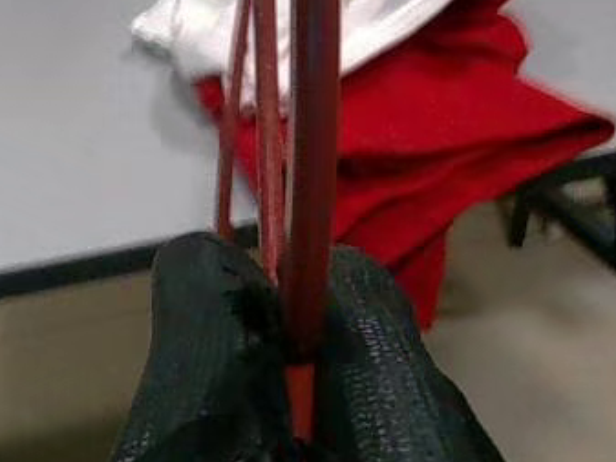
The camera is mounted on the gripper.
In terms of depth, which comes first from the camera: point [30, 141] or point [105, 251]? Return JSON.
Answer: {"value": "point [105, 251]"}
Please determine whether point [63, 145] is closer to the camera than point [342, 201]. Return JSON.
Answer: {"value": false}
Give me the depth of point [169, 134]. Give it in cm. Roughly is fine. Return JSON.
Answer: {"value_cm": 43}
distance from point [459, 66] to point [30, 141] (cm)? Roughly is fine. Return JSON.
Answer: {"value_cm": 25}
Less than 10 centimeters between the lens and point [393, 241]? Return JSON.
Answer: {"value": false}
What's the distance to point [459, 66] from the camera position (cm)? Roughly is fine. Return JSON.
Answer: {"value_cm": 43}
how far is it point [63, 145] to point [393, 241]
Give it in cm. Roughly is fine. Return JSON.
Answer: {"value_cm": 21}
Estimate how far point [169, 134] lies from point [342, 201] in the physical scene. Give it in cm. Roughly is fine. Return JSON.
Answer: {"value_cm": 15}
